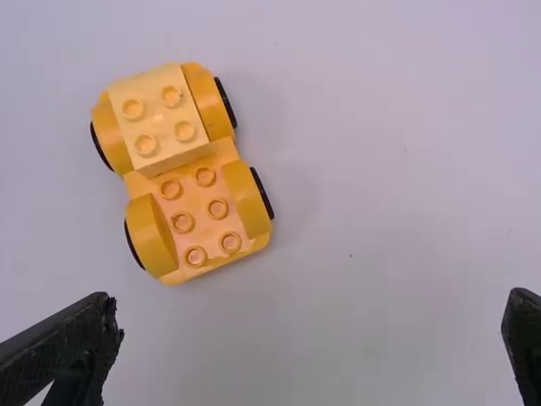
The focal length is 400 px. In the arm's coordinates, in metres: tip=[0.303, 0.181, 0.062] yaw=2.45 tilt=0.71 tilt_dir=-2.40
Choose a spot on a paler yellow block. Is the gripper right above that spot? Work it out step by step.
Paler yellow block: pixel (159, 117)
Going straight down, the gripper lands at: (287, 292)
Offset right in the image ~ -0.054 m
Offset up in the image ~ 0.070 m
Image right, in the arm's axes = (cos(yaw), sin(yaw)) = (cos(2.45), sin(2.45)) = (-0.770, 0.638)
Image up, in the arm's axes = (-sin(yaw), cos(yaw)) = (-0.638, -0.770)
Move = offset right * image right + offset up * image up = -0.054 * (-0.770, 0.638) + 0.070 * (-0.638, -0.770) = (-0.003, -0.088) m
Target = tip + move = (0.303, 0.181) + (-0.003, -0.088) = (0.300, 0.093) m
Distance to move = sqrt((-0.003)**2 + (-0.088)**2) = 0.088 m
Lined up (within 0.02 m)? 0.088 >= 0.02, so no
